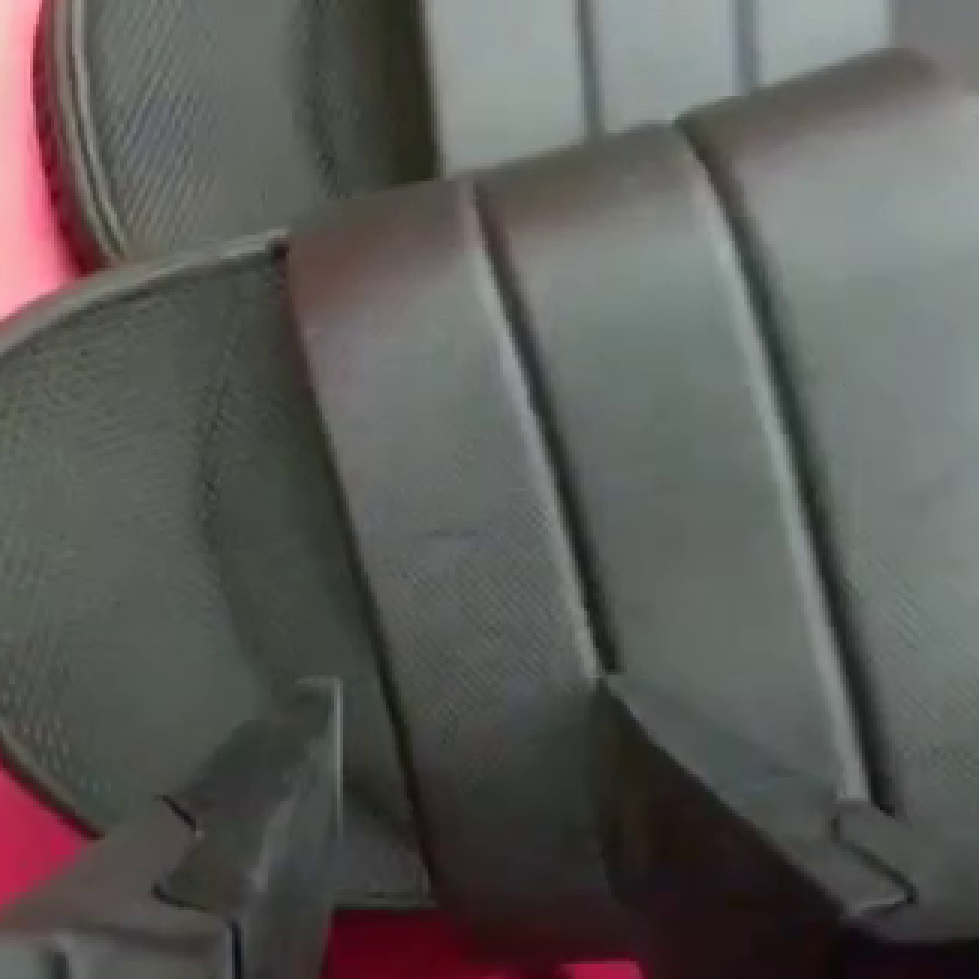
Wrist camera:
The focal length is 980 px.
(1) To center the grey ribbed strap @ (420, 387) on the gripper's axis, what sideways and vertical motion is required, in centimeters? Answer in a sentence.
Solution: In the tool frame, pointing the fingers straight at the grey ribbed strap @ (420, 387) calls for a shift of 0.5cm to the left and 3.5cm up.
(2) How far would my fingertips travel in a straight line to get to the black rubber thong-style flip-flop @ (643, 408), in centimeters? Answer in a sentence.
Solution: Measured from the fingertips, the black rubber thong-style flip-flop @ (643, 408) is 3.9cm away.
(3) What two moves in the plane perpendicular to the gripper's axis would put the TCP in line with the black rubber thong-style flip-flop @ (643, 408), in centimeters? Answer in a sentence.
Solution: In the gripper's frame, pointing the fingers straight at the black rubber thong-style flip-flop @ (643, 408) calls for a shift of 1.9cm to the right and 3.3cm up.
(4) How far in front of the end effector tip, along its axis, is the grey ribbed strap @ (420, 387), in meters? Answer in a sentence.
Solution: The forward offset of the grey ribbed strap @ (420, 387) from the gripper's fingertips along the approach axis is 0.010m.
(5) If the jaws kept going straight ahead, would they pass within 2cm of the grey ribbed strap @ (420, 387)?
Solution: no
